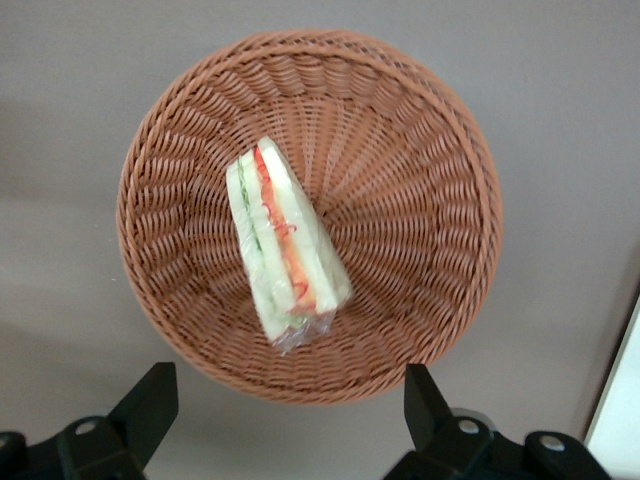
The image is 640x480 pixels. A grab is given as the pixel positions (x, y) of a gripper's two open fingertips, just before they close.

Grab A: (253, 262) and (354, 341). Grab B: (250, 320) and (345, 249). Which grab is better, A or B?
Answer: B

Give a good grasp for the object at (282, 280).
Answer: [[230, 295], [351, 246]]

